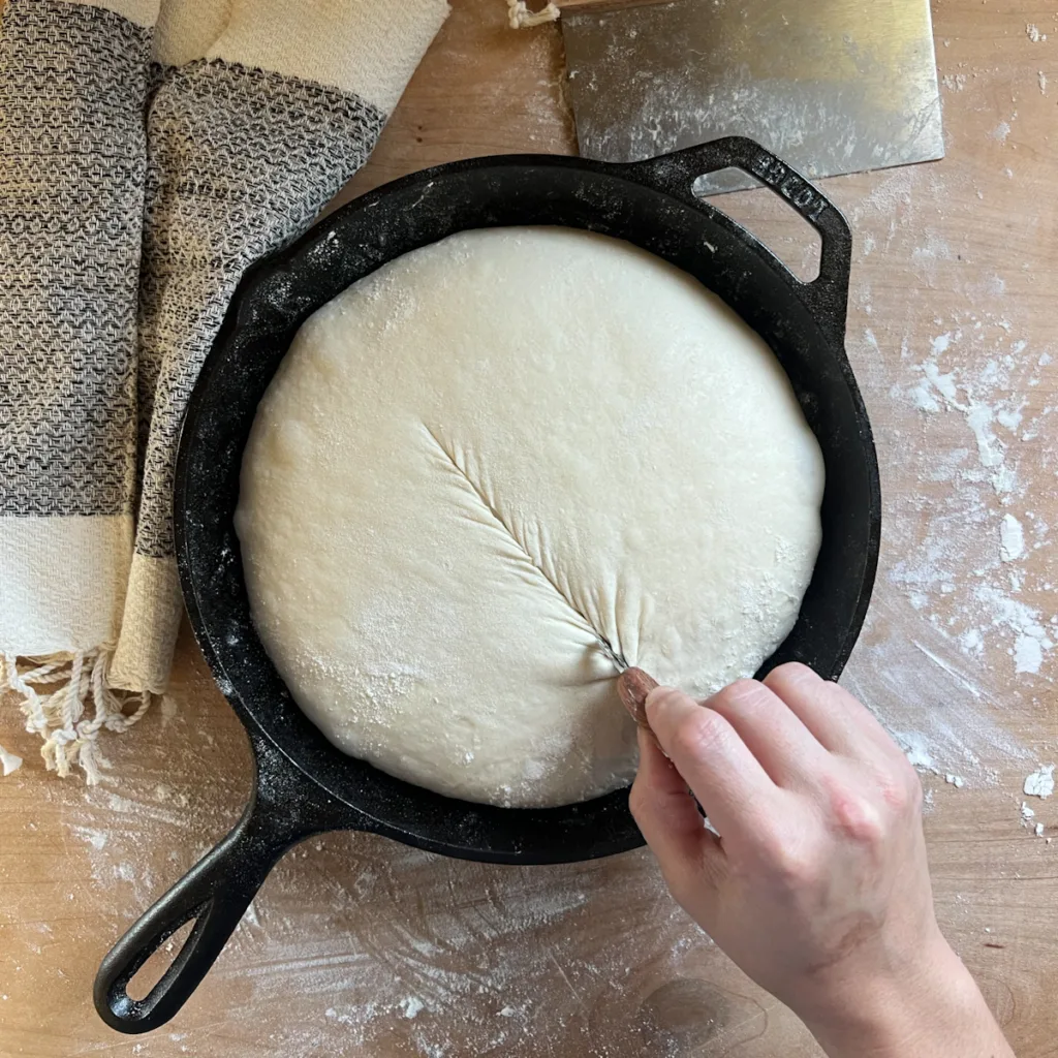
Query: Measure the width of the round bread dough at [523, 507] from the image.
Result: 9.8 in
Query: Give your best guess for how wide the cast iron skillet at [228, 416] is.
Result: 11.9 in
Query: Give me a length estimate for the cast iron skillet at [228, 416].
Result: 18.2 in
